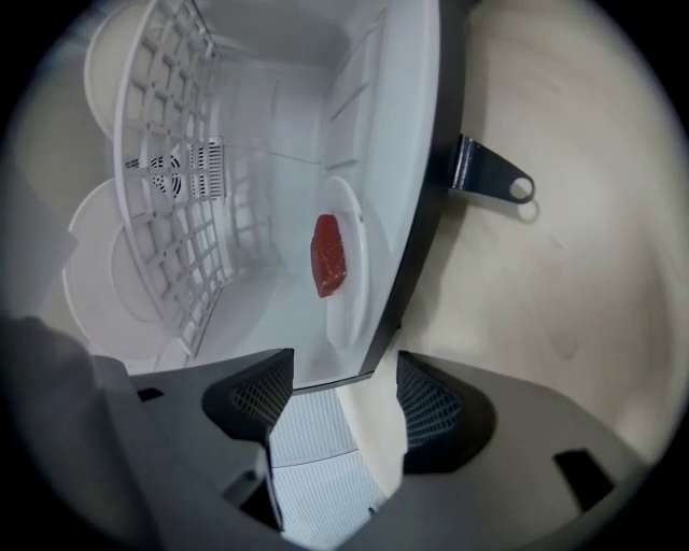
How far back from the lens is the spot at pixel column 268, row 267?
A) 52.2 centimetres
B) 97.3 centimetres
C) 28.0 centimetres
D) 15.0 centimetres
C
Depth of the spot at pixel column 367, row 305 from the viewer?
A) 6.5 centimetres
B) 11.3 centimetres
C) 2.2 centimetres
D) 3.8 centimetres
B
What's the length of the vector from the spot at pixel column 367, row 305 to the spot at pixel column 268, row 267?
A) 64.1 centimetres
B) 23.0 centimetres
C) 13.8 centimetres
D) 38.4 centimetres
B
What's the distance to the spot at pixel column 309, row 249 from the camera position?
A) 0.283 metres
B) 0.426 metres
A
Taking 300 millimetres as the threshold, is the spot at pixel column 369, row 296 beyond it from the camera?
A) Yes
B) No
B
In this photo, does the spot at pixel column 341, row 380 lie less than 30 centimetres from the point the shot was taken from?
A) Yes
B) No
A
